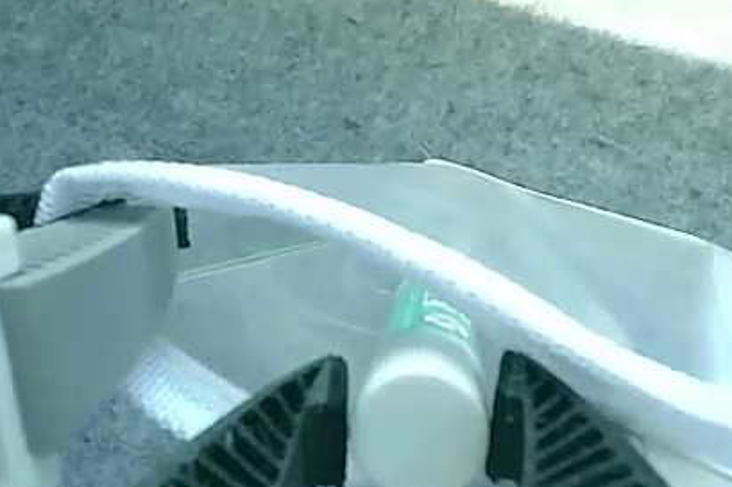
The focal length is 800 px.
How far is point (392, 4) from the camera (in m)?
0.384
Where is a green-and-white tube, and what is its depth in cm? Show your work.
Pixel: (419, 428)
Edge pixels: (365, 379), (488, 414)
Size in the image = sqrt((488 - 365)^2 + (414 - 379)^2) = 128 px
True size: about 1.9 cm
Distance from the camera = focal length * true size / size in the image = 800 * 1.9 / 128 = 11.9 cm
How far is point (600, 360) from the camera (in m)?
0.122
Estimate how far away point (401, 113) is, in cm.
36.3
